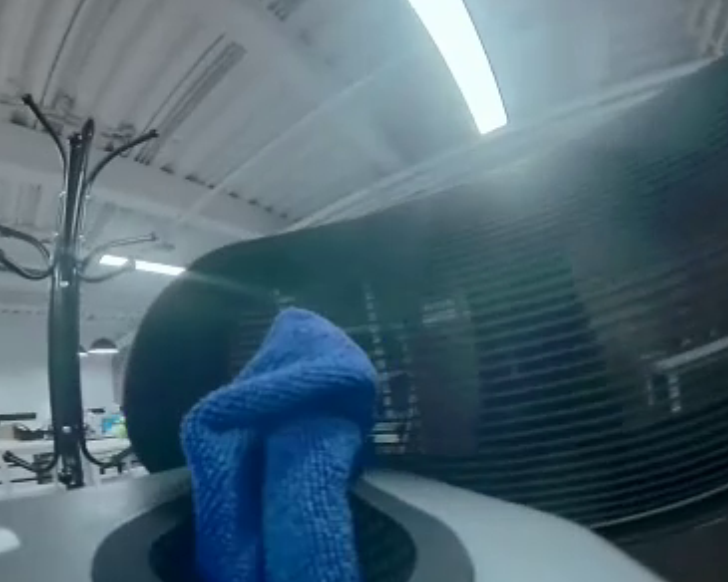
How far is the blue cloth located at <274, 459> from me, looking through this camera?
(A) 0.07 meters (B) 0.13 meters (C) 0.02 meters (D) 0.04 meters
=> (A) 0.07 meters
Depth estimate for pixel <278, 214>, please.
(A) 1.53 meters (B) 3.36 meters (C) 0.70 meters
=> (B) 3.36 meters
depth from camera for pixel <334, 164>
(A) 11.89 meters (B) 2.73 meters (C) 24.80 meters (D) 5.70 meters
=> (B) 2.73 meters
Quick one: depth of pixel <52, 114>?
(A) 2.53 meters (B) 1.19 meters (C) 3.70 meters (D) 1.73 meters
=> (B) 1.19 meters
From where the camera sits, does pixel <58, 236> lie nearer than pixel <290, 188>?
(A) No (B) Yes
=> (B) Yes
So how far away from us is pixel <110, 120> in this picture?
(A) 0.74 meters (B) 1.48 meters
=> (B) 1.48 meters
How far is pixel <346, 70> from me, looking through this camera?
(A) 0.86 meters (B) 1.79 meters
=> (B) 1.79 meters
